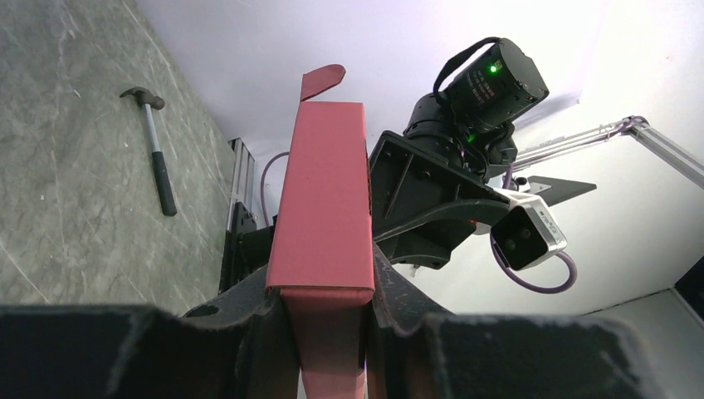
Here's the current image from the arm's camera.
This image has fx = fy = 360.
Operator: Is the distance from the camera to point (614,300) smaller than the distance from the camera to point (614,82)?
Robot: No.
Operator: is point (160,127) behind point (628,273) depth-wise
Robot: No.
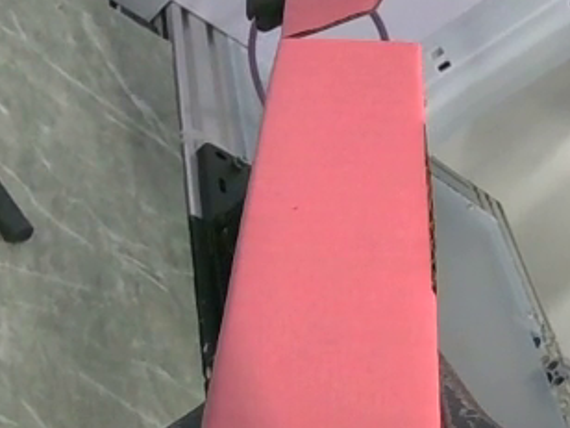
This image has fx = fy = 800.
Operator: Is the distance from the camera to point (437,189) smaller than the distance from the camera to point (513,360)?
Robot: No.
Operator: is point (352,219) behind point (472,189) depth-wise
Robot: No.
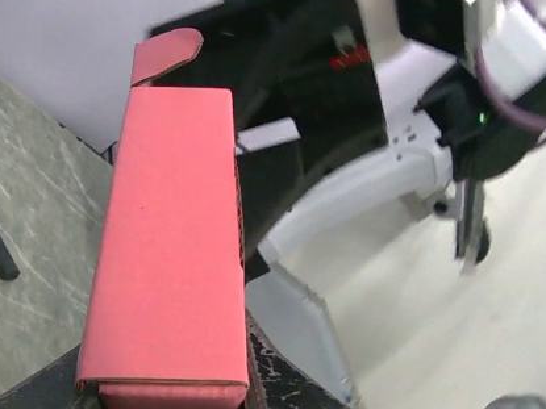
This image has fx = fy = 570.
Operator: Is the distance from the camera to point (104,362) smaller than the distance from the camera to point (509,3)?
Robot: Yes.
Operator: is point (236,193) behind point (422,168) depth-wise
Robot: No.
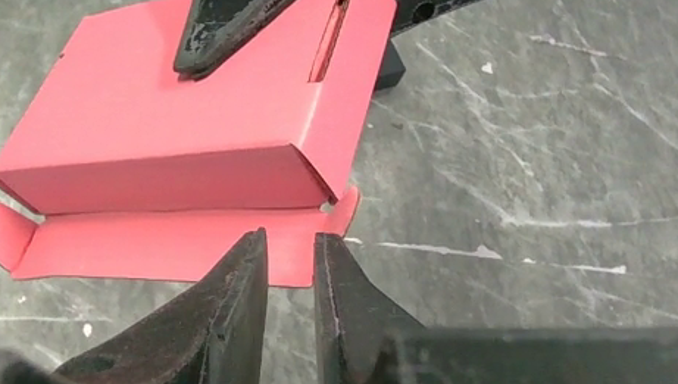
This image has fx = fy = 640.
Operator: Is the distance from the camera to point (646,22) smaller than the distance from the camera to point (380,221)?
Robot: No.
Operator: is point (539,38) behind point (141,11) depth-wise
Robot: Yes.
